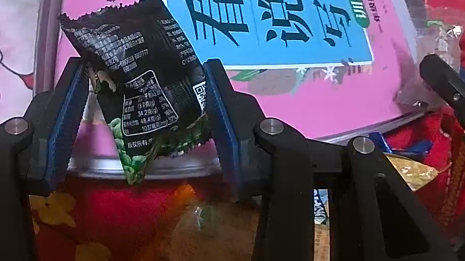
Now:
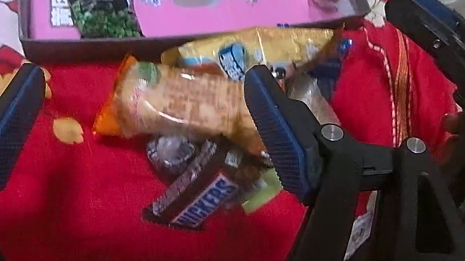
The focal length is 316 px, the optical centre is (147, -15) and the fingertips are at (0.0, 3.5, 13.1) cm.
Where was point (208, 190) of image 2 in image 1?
out of view
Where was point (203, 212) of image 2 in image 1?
out of view
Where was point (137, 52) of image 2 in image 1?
[198, 181]
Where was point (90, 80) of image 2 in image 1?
[127, 205]
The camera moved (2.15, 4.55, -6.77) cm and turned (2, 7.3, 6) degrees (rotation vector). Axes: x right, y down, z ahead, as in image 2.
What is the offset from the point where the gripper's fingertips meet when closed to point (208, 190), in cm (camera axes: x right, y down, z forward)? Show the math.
In image 1: out of view, so can't triangulate
Depth ≈ 12.7 cm
Right of the camera ≈ 2.9 cm
Down from the camera ≈ 9.9 cm
Offset = (right, down, depth) - fingertips = (2.9, 9.9, 12.7) - (0.0, 3.5, 13.1) = (2.9, 6.4, -0.4) cm
Is that point where the fingertips would close? no
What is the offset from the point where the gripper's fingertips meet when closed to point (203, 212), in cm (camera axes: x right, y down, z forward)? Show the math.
In image 1: out of view, so can't triangulate
Depth ≈ 13.4 cm
Right of the camera ≈ 3.0 cm
Down from the camera ≈ 12.2 cm
Offset = (right, down, depth) - fingertips = (3.0, 12.2, 13.4) - (0.0, 3.5, 13.1) = (3.0, 8.7, 0.3) cm
Is that point where the fingertips would close? no
